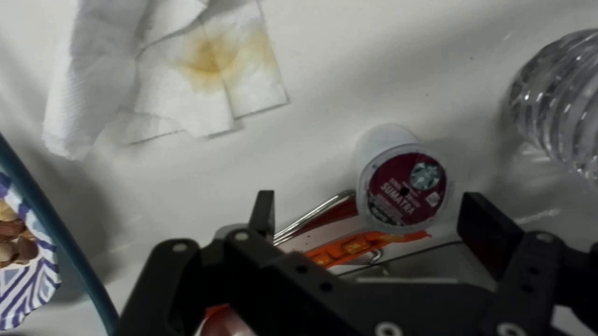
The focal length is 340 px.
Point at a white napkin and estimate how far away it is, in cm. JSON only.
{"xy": [210, 80], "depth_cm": 18.4}
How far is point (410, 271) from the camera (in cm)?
24.3
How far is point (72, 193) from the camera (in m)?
0.222
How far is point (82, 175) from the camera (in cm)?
21.5
